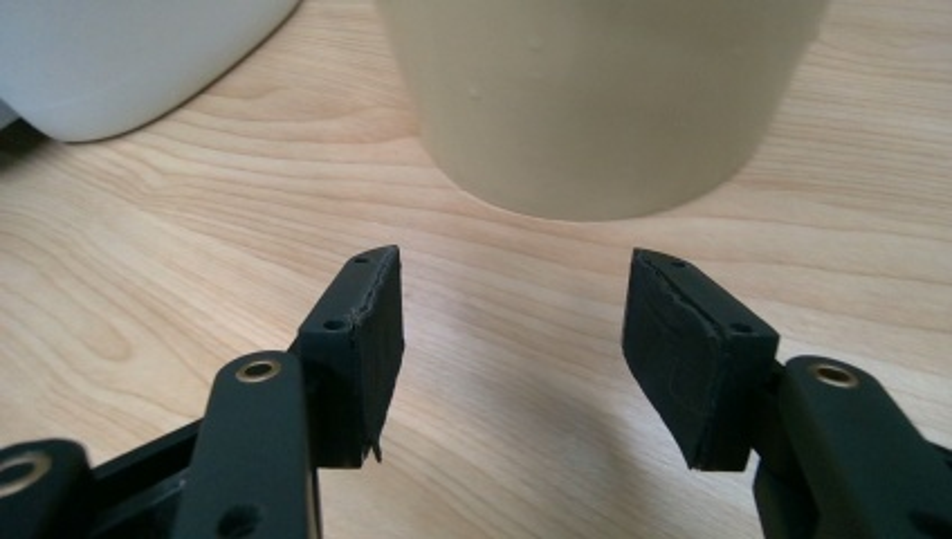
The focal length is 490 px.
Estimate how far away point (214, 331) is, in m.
0.154
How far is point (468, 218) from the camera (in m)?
0.166
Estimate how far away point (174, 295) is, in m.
0.165
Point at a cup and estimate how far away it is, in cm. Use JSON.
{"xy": [596, 104], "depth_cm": 12.2}
